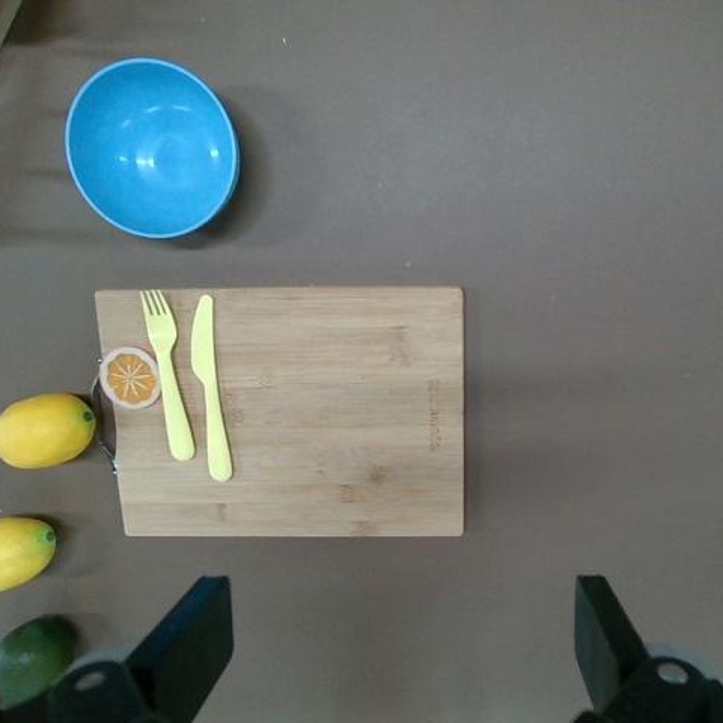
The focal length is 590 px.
<question>How long is a straight line from the fingertips to the yellow fork?
[A] 114 mm
[B] 436 mm
[C] 278 mm
[D] 178 mm</question>
<answer>B</answer>
<question>How much higher or lower than the tool line is the yellow knife, as seen by the wrist camera? No need to be exact.</question>
<answer>15 mm up</answer>
<question>State whether the yellow knife appears left or right of the gripper.
[A] right
[B] left</question>
<answer>B</answer>
